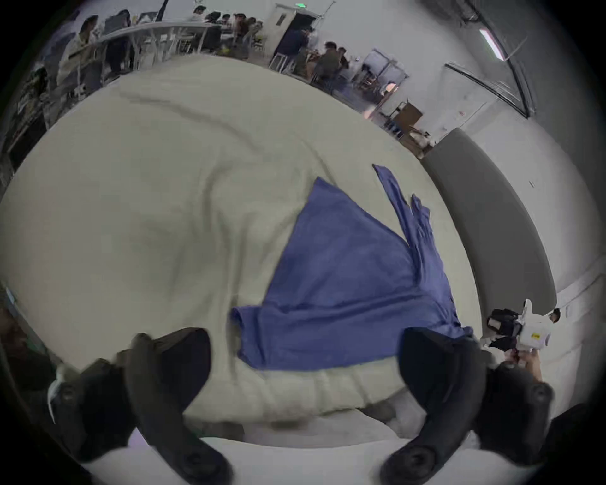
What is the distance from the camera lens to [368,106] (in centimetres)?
482.5

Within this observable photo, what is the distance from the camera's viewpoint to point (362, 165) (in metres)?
0.536

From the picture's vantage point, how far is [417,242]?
0.445 m

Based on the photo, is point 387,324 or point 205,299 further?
point 387,324

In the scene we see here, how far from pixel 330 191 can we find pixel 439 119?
8882 millimetres

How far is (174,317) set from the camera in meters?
0.155

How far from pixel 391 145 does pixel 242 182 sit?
43.24 inches

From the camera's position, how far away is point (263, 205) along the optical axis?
0.278 m

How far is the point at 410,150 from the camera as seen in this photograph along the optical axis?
375.3 centimetres

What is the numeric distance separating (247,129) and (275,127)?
0.089m

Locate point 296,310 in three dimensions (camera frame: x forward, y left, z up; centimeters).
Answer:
(22.2, 0.9, -8.7)

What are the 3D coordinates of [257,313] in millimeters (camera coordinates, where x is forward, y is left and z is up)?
(199, 55, -83)

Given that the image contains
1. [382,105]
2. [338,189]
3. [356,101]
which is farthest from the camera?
[382,105]

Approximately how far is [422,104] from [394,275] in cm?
830.7

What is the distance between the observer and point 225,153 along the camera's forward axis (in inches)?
11.47

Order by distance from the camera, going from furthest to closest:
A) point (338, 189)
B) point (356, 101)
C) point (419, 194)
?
point (356, 101)
point (419, 194)
point (338, 189)

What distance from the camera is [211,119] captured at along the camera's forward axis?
0.320m

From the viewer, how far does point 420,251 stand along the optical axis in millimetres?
435

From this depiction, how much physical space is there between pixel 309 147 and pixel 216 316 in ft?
1.437

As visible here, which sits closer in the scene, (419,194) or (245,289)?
(245,289)

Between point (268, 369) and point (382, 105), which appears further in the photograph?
point (382, 105)

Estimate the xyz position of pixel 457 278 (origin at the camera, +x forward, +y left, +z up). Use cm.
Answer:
(57.7, -65.9, -15.1)

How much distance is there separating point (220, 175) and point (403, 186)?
0.689 metres
